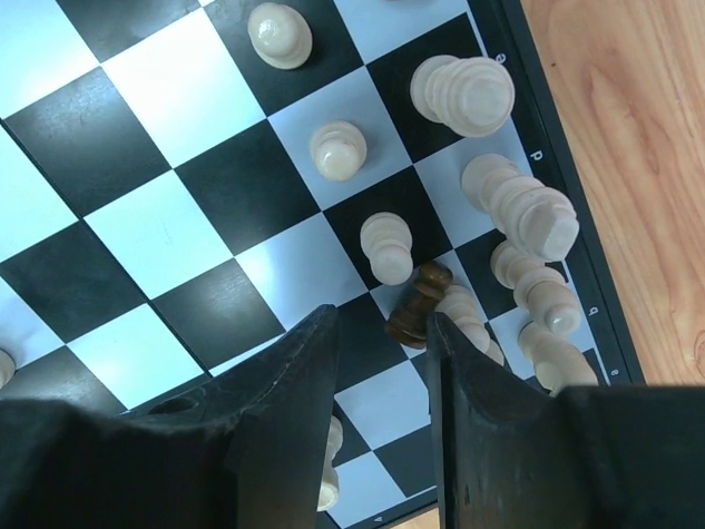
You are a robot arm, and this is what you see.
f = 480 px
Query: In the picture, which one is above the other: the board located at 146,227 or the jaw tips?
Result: In the picture, the board located at 146,227 is above the jaw tips.
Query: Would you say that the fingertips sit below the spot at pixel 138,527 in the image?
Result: No.
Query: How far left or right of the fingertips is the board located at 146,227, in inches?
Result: From here, 2.8 in to the left.
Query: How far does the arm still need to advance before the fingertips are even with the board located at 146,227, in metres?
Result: Estimated 0.018 m.
